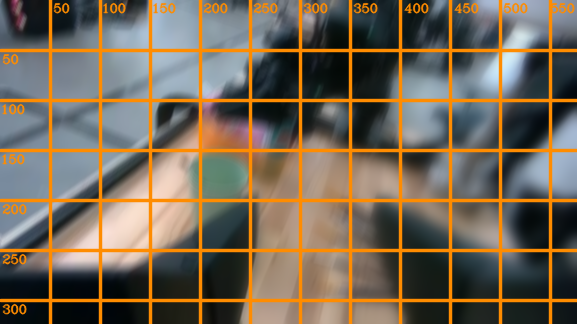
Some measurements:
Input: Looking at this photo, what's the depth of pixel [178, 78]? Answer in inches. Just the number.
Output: 109.8
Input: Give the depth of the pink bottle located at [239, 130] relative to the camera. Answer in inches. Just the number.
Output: 22.1
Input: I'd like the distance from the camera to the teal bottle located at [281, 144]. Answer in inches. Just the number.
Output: 20.8
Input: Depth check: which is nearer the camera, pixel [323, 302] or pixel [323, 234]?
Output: pixel [323, 302]
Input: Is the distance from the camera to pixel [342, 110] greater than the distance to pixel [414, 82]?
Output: No.
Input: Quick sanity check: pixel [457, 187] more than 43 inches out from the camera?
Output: No.
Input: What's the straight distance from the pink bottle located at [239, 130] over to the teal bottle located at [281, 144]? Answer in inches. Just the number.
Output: 3.7
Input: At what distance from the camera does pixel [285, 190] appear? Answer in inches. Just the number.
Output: 22.2
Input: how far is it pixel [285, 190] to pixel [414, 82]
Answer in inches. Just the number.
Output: 158.8
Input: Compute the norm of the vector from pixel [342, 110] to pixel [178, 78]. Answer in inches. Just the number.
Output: 96.8
